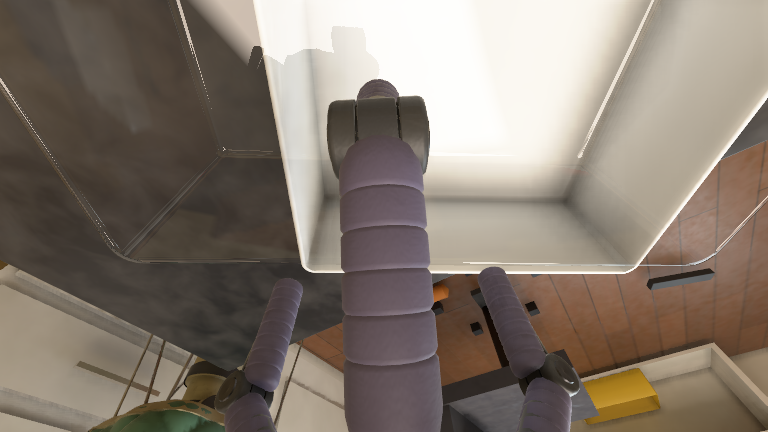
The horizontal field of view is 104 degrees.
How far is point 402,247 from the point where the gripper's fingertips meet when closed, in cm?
9.2

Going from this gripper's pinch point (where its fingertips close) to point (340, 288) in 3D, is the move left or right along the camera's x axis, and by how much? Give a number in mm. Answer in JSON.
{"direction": "left", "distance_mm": 50}

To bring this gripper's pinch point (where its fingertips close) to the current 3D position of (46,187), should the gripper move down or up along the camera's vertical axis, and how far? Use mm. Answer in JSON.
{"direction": "up", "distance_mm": 32}

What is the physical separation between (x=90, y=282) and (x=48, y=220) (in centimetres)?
8.5

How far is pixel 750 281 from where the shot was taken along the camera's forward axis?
5.062 ft

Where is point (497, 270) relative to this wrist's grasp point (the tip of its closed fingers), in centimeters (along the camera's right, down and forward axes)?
(5.2, 1.7, 0.9)

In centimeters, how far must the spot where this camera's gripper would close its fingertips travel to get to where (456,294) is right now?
151.1

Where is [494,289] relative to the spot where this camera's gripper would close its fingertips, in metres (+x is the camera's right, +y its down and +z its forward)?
(0.048, 0.025, 0.002)

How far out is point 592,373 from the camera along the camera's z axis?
210.3cm

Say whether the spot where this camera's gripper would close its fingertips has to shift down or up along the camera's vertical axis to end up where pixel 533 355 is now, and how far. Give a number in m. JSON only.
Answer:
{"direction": "down", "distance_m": 0.042}

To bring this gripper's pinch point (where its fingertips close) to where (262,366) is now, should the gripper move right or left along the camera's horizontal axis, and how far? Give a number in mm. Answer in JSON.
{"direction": "left", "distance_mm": 46}

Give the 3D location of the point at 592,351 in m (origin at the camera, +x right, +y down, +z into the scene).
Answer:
(1.340, 0.871, 1.922)

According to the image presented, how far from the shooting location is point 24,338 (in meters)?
0.866

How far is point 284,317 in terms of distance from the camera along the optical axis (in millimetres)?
129

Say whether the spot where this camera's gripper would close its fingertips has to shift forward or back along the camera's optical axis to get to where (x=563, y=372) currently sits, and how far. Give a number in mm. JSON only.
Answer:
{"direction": "back", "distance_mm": 27}

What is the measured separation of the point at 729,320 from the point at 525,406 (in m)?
2.637

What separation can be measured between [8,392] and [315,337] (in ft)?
3.741

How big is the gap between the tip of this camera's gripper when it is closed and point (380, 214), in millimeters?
91

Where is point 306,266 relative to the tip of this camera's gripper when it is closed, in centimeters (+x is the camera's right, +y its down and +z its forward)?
(-5.0, 2.4, 5.6)

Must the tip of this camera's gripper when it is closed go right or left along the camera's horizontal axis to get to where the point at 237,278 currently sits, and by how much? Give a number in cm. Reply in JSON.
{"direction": "left", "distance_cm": 16.0}
